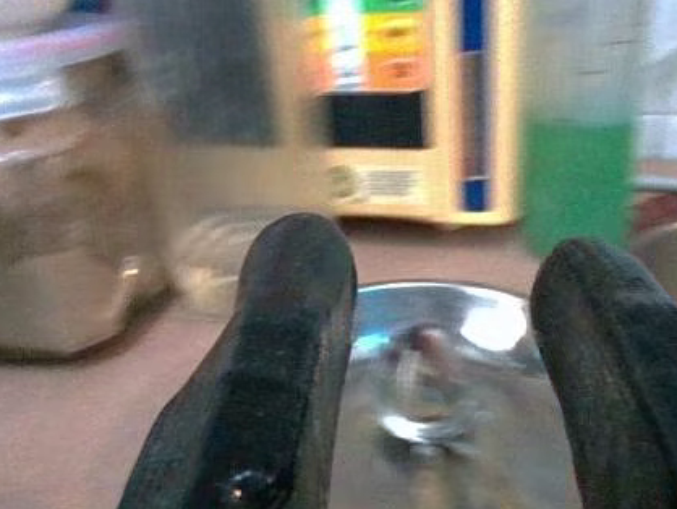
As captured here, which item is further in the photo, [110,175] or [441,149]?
[441,149]

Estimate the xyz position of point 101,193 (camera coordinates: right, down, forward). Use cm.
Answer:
(-10.2, -2.6, 29.0)

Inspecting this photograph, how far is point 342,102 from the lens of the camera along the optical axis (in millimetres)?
350

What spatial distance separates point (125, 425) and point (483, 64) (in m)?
0.234

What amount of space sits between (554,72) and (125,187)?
8.31 inches

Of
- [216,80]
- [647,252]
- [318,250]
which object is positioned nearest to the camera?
[318,250]

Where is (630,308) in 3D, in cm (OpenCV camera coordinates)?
(3.5, 0.7, 7.5)

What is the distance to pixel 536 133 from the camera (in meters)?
0.330

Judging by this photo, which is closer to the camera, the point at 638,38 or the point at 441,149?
the point at 638,38

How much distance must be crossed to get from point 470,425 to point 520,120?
16.7cm

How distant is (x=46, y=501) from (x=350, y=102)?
0.228 m

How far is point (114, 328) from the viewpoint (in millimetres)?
306

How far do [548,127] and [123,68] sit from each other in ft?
0.671

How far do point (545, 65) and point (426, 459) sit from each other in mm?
198

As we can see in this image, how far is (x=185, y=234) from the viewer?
1.055 feet

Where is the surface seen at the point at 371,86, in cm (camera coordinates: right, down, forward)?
(1.8, -8.9, 34.1)

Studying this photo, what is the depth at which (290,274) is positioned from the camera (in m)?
0.085

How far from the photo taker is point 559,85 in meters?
0.311

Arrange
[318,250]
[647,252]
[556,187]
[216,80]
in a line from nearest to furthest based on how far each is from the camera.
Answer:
[318,250], [216,80], [556,187], [647,252]

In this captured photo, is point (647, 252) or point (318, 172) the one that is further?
point (647, 252)

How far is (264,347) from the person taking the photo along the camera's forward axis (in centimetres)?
6.9

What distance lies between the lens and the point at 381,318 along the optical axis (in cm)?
28.4

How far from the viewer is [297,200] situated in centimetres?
34.2
